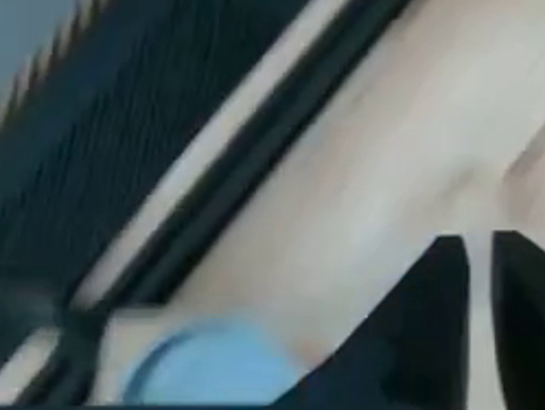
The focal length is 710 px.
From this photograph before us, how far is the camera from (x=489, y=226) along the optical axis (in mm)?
318

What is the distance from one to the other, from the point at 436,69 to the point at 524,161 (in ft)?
0.22

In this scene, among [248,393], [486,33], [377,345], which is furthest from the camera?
[486,33]

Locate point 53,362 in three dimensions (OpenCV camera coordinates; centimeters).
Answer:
(-9.5, 6.9, 34.9)

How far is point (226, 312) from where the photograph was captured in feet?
1.15

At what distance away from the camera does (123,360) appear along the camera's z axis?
30.8 cm

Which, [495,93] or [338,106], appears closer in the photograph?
[495,93]

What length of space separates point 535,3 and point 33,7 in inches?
56.90

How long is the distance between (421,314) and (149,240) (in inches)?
11.27

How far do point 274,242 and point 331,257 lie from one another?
0.03 metres

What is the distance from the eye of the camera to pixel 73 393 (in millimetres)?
347

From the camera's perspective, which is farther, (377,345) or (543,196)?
(543,196)

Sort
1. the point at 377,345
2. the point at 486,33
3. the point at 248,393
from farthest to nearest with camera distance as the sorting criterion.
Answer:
1. the point at 486,33
2. the point at 248,393
3. the point at 377,345

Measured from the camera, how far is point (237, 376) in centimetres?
23.4

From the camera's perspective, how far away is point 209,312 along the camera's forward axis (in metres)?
0.35

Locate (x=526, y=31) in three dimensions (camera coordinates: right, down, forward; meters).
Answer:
(0.127, -0.087, 0.336)

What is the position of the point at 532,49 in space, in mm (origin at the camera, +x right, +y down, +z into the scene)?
(129, -77, 332)

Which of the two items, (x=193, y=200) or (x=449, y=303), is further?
(x=193, y=200)

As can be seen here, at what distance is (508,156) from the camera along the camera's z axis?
323 mm

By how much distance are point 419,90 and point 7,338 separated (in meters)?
0.24

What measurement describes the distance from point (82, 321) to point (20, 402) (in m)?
0.05

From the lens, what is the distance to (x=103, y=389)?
30.8cm

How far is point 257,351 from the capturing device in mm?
235
